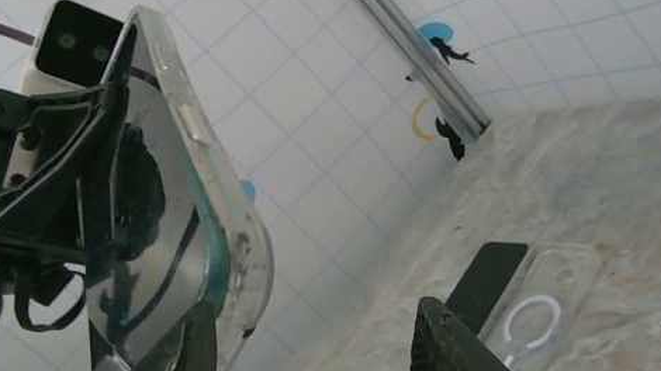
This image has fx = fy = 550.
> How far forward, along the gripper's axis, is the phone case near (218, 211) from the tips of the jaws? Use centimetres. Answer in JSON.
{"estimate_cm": 3.0}
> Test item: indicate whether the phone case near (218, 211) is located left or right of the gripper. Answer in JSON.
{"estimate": "left"}
